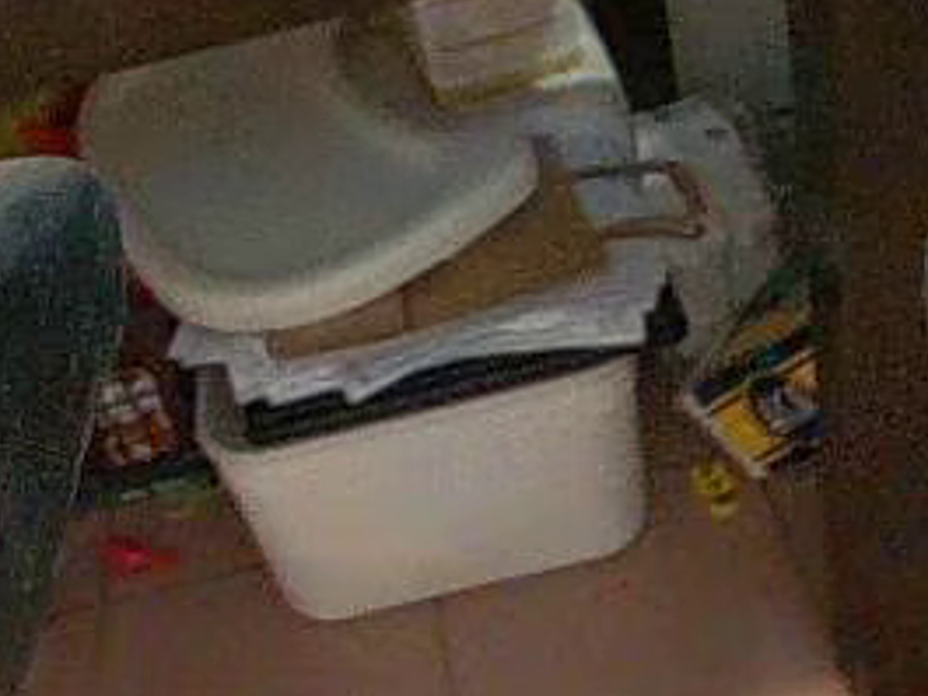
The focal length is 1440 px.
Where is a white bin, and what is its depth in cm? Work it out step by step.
Location: (495, 487)
Endpoints: (235, 496), (641, 479)
Apparent span = sqrt((641 - 235)^2 + (496 - 479)^2) = 406 px
Actual span ≈ 29.9 cm
Depth = focal length * actual span / apparent span = 1440 * 29.9 / 406 = 106.0 cm
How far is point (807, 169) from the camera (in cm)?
72.9
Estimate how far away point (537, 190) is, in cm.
106.9
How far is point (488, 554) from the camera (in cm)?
107.9
